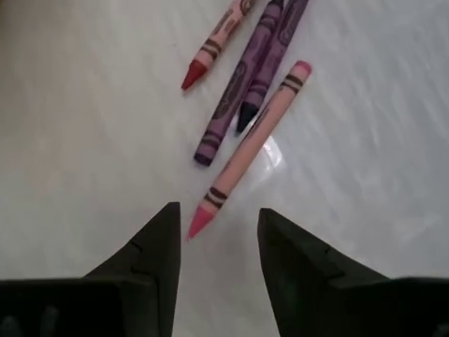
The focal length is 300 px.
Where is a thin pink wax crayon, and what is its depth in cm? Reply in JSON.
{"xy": [246, 153], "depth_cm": 13.3}
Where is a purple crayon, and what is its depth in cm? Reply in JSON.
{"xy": [256, 50], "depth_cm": 13.7}
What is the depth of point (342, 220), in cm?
13.4
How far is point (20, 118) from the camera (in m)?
0.141
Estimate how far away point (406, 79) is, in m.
0.141
